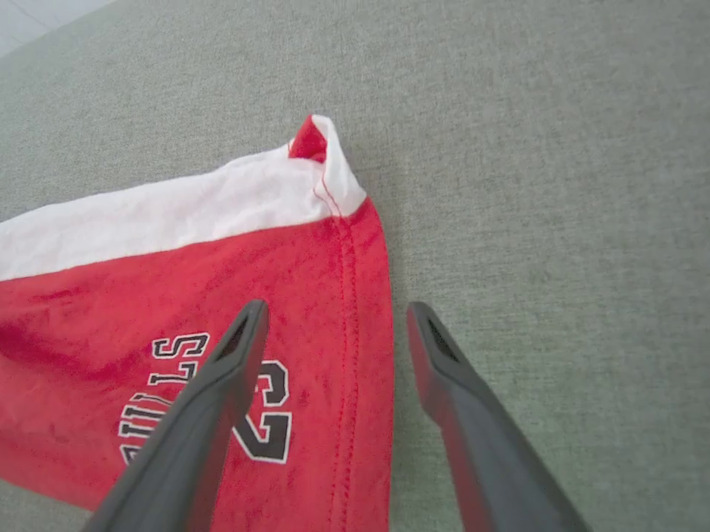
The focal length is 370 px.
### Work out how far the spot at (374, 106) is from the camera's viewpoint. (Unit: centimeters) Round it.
17

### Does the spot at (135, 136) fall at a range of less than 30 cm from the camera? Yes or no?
Yes

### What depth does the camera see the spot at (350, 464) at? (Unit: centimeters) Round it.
12

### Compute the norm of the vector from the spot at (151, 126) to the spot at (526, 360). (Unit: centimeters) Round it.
22

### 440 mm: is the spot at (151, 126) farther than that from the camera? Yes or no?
No

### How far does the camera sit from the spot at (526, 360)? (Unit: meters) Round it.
0.12

